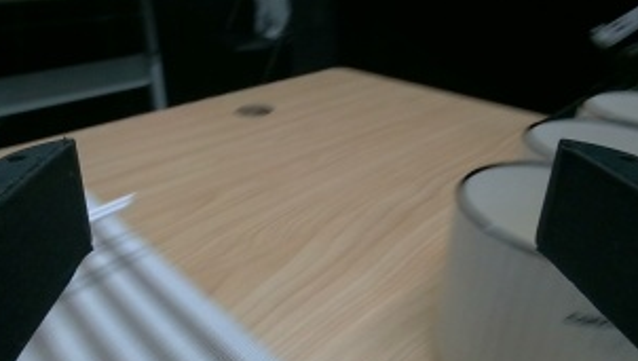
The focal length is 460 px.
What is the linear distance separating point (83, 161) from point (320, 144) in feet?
0.812

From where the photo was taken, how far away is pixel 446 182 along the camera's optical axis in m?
0.435

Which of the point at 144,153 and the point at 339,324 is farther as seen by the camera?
the point at 144,153

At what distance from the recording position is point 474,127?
0.565m

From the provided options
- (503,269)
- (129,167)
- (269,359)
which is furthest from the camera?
(129,167)

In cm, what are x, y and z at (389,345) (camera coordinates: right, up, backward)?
(3.8, -9.0, -25.6)

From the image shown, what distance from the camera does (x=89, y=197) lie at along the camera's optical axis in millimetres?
387

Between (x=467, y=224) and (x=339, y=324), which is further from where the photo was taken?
(x=339, y=324)

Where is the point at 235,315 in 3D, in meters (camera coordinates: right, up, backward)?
(-0.050, -0.080, -0.270)

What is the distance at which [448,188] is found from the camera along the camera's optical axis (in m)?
0.424

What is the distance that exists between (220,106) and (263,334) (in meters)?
0.414

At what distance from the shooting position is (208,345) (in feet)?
0.813

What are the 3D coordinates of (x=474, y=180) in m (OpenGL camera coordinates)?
(0.073, 0.000, -0.224)

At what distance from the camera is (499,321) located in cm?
19.3

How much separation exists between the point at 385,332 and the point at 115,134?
39.8 centimetres

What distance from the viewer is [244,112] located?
1.940ft

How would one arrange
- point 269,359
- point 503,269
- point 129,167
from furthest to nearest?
point 129,167 → point 269,359 → point 503,269

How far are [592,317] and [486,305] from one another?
0.121 ft

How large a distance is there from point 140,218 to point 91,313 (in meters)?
0.108

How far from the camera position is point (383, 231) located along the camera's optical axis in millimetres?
358

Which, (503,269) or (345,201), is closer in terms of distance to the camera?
(503,269)

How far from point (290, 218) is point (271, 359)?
5.63 inches

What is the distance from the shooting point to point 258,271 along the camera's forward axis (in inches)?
12.15
